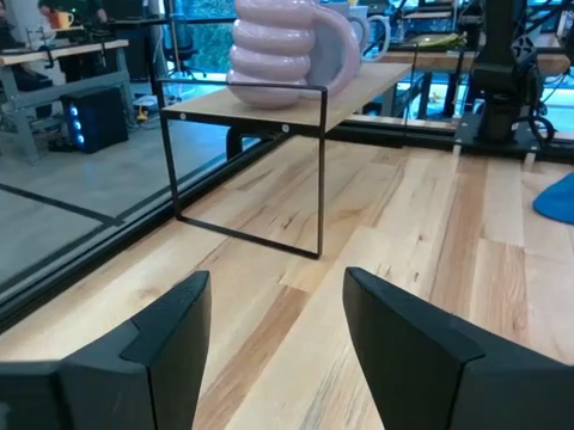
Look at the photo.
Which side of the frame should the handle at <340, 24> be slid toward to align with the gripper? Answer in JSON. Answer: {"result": "left"}
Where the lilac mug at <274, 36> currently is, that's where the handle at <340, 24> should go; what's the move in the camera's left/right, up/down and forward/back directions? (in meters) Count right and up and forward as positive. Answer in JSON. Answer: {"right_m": -0.061, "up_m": -0.003, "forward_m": 0.017}
